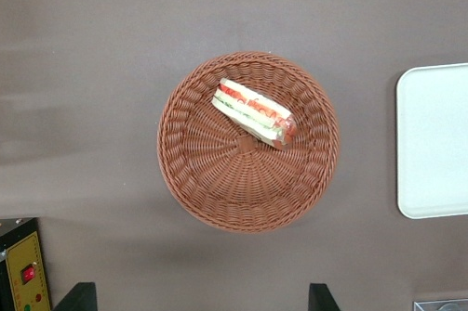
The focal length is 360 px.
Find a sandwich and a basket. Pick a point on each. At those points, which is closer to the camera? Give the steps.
Sandwich: pixel (255, 113), depth ≈ 52.4 cm
Basket: pixel (203, 170), depth ≈ 63.3 cm
Compare the depths: 52.4 < 63.3
Closer: sandwich
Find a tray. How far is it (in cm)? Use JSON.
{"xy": [462, 141], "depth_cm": 63.1}
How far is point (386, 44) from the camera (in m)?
0.604
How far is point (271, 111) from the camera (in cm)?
50.9
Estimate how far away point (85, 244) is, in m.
0.675
